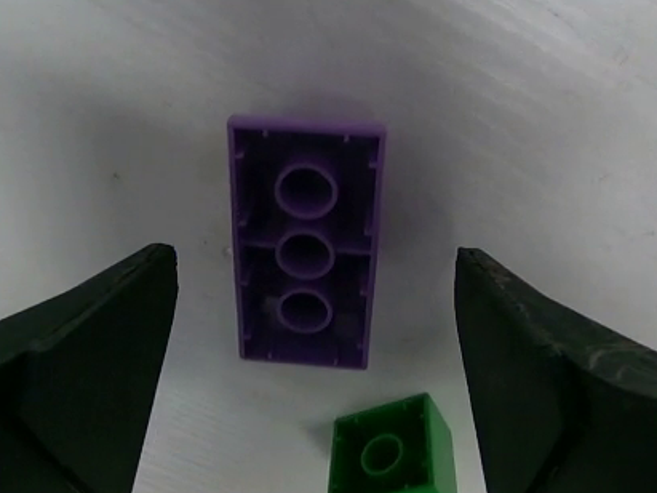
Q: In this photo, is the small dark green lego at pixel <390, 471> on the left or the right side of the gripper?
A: right
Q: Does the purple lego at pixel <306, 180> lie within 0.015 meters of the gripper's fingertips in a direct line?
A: No
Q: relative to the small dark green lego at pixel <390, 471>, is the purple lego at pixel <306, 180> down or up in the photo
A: up
